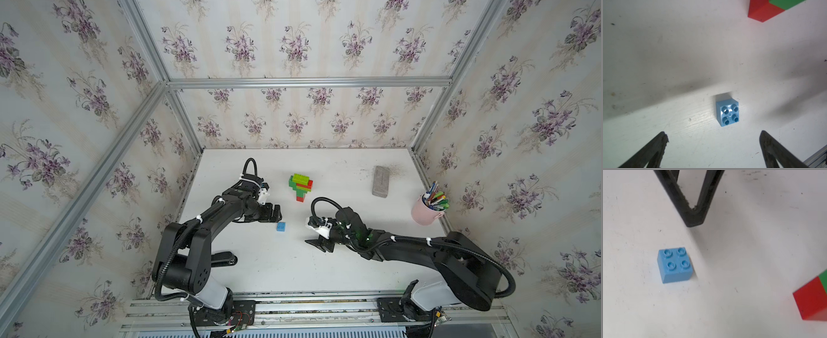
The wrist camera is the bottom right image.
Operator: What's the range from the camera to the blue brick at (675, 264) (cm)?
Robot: 21.8
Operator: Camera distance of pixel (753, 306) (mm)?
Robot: 242
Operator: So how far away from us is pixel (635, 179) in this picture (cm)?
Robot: 30.3
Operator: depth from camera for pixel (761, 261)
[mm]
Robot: 288
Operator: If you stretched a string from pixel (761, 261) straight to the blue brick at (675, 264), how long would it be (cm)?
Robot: 12.0
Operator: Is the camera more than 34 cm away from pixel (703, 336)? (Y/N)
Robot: N.
